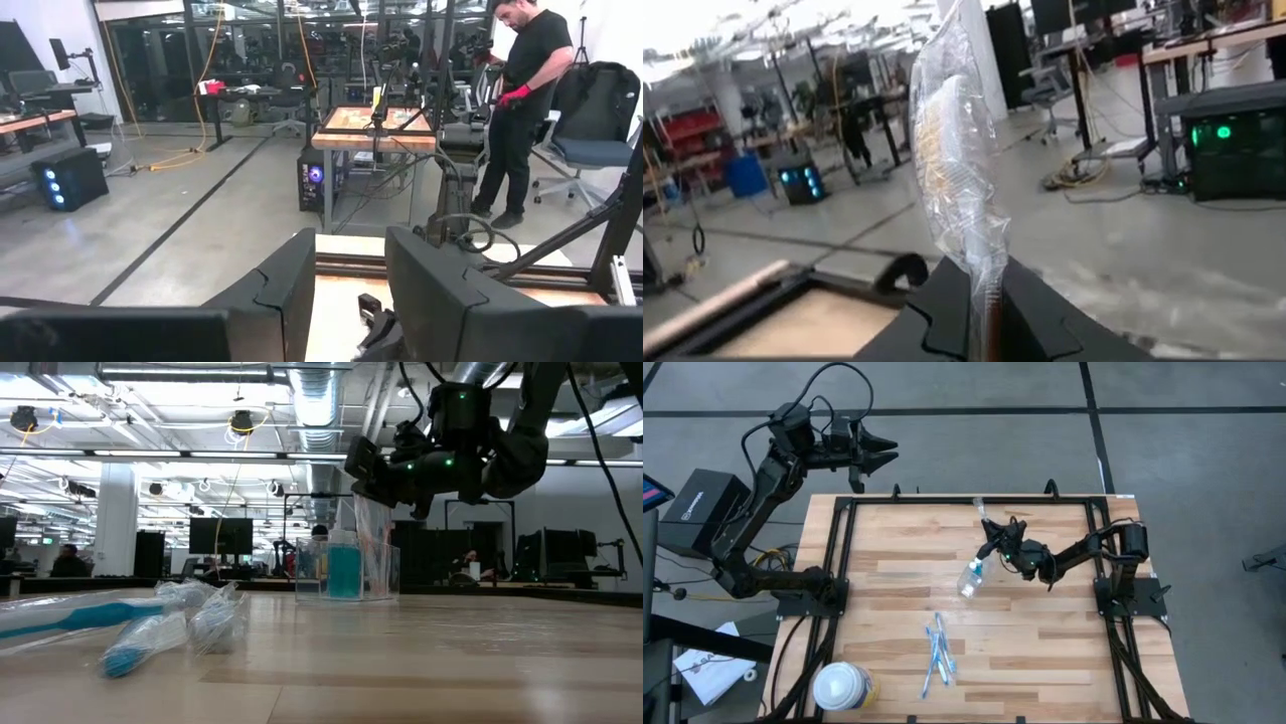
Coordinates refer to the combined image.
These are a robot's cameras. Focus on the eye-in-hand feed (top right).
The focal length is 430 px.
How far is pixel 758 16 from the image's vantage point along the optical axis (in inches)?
208.23

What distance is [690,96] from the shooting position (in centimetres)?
520.8

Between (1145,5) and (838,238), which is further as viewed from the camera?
(838,238)

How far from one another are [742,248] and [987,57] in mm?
4295

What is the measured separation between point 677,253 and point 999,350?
483.4cm

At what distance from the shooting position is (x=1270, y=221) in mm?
2224

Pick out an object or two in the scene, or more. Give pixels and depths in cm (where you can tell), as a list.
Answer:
- wrapped toothbrush (979,282): 8.9 cm
- clear wrapper (956,130)

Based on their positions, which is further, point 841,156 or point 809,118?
point 841,156

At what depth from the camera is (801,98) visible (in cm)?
544.9

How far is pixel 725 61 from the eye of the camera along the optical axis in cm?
526.5

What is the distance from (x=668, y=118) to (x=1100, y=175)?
514.6cm

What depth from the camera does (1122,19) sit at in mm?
3114

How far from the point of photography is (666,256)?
3.926 metres

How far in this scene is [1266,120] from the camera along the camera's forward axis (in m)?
2.344

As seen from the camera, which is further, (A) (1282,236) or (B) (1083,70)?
(B) (1083,70)

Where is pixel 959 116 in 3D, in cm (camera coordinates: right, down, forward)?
(-0.1, -1.5, 10.2)

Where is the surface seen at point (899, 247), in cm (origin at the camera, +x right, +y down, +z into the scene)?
(-46.4, 47.5, 301.9)

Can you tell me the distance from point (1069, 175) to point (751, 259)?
271.7 cm
